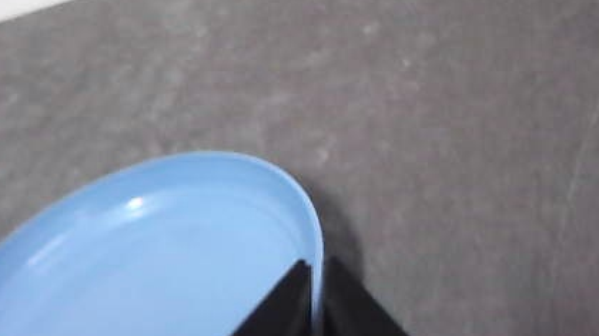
- What lateral offset do the fingertips have to make up to be aligned with the blue plate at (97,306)?
- Left: 10.5 centimeters
- Along the approach axis, how far is the blue plate ahead of the jaws?
- 15.4 centimeters
